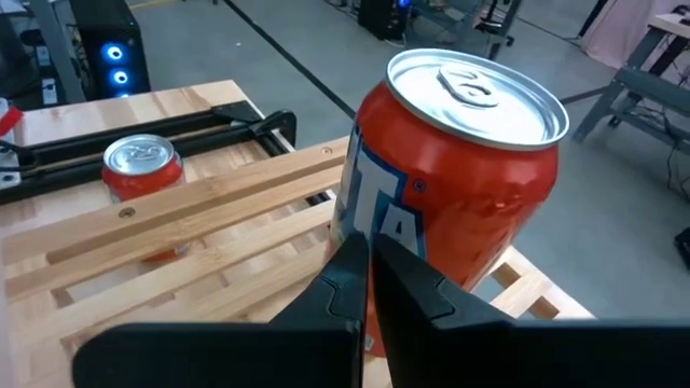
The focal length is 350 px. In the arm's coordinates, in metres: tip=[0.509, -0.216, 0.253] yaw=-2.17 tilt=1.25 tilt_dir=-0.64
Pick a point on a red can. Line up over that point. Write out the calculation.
Red can: pixel (141, 162)
Spot straight below the gripper: (342, 365)
Gap right in the image ≈ -0.171 m
Gap up in the image ≈ 0.175 m
Image right, in the arm's axes = (cos(yaw), sin(yaw)) = (cos(-2.17), sin(-2.17)) = (-0.564, -0.826)
Image up, in the arm's axes = (-sin(yaw), cos(yaw)) = (0.826, -0.564)
Move = gap right × image right + gap up × image up = -0.171 × (-0.564, -0.826) + 0.175 × (0.826, -0.564) = (0.241, 0.043) m
Target = tip + move = (0.509, -0.216) + (0.241, 0.043) = (0.750, -0.173) m
Distance to move = √(0.241² + 0.043²) = 0.245 m
Lined up before the move (within 0.02 m)? 0.245 ≥ 0.02, so no
